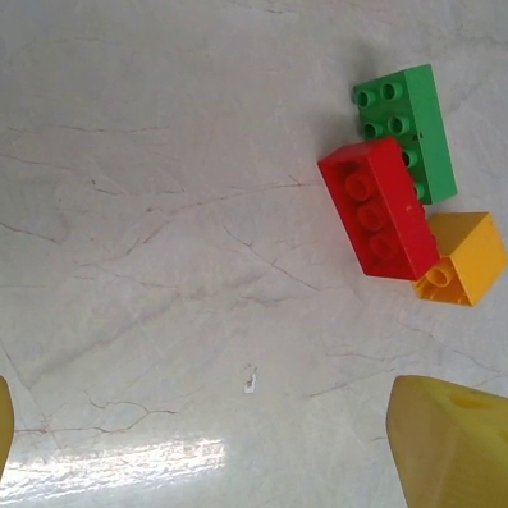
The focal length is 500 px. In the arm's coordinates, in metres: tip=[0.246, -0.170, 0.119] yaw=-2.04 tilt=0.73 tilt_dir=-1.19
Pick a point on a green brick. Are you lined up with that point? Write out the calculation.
Green brick: at (398, 104)
Going straight down, the gripper lands at: (55, 330)
Offset right in the picture ≈ 0.148 m
Offset up in the picture ≈ 0.095 m
Picture right, in the arm's axes = (cos(yaw), sin(yaw)) = (cos(-2.04), sin(-2.04)) = (-0.452, -0.892)
Picture up, in the arm's axes = (-sin(yaw), cos(yaw)) = (0.892, -0.452)
Move = offset right × picture right + offset up × picture up = 0.148 × (-0.452, -0.892) + 0.095 × (0.892, -0.452) = (0.018, -0.175) m
New position = tip + move = (0.246, -0.170) + (0.018, -0.175) = (0.264, -0.345) m
Length of the move = √(0.018² + (-0.175)²) = 0.176 m
Lined up (within 0.02 m)? 0.176 ≥ 0.02, so no
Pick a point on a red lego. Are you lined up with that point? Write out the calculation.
Red lego: at (370, 183)
Going straight down, the gripper lands at: (55, 330)
Offset right in the picture ≈ 0.130 m
Offset up in the picture ≈ 0.057 m
Picture right, in the arm's axes = (cos(yaw), sin(yaw)) = (cos(-2.04), sin(-2.04)) = (-0.452, -0.892)
Picture up, in the arm's axes = (-sin(yaw), cos(yaw)) = (0.892, -0.452)
Move = offset right × picture right + offset up × picture up = 0.130 × (-0.452, -0.892) + 0.057 × (0.892, -0.452) = (-0.008, -0.142) m
New position = tip + move = (0.246, -0.170) + (-0.008, -0.142) = (0.238, -0.312) m
Length of the move = √((-0.008)² + (-0.142)²) = 0.142 m
Lined up (within 0.02 m)? 0.142 ≥ 0.02, so no
